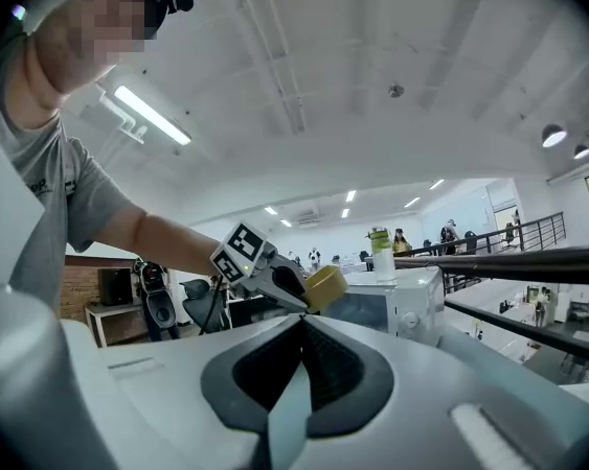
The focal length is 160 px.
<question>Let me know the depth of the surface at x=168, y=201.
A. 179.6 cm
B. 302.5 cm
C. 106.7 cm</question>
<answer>B. 302.5 cm</answer>
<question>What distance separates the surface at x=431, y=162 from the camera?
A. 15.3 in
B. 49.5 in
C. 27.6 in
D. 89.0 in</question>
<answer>D. 89.0 in</answer>
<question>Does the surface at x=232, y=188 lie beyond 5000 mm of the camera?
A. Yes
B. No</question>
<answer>B. No</answer>
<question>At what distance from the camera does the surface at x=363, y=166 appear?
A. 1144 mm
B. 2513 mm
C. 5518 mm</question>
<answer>B. 2513 mm</answer>
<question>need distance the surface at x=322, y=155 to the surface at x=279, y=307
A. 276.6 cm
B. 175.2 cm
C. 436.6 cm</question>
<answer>A. 276.6 cm</answer>
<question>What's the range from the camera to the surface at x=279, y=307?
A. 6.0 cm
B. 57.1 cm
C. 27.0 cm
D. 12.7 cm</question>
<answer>B. 57.1 cm</answer>
